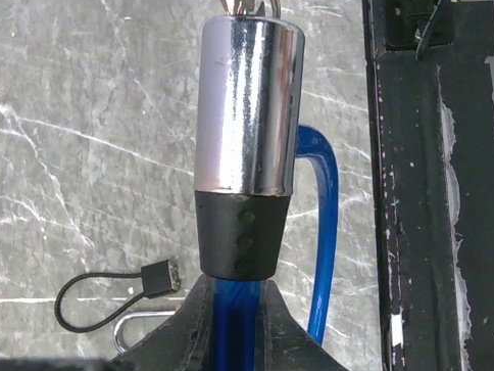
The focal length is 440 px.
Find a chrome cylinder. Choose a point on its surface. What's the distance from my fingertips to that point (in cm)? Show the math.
Where the fingertips would meet: pixel (244, 287), depth ≈ 14.9 cm
Chrome cylinder: pixel (252, 44), depth ≈ 9.5 cm
Ahead = object depth - fingertip depth = 9.5 - 14.9 = -5.4 cm
Right of the fingertips ≈ 0.4 cm
Down from the fingertips ≈ -5.9 cm
Distance = sqrt(ahead^2 + right^2 + down^2) = sqrt((-5.4)^2 + 0.4^2 + (-5.9)^2) = 8.0 cm
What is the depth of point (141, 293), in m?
0.45
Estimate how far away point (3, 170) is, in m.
0.52
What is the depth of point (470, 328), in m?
0.41
